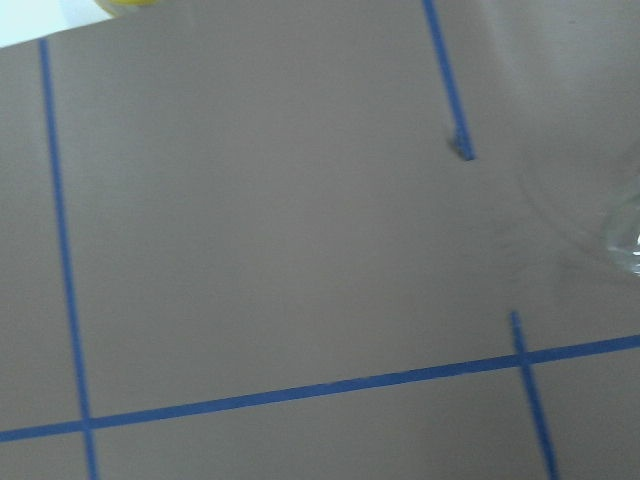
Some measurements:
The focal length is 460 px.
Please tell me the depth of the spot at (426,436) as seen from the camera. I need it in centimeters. 39.4 cm
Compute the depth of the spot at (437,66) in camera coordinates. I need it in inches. 16.9 in
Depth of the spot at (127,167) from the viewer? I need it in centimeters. 46.4 cm
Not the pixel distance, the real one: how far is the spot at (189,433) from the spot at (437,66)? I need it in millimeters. 407 mm
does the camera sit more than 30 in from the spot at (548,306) no
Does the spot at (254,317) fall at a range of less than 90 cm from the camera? yes
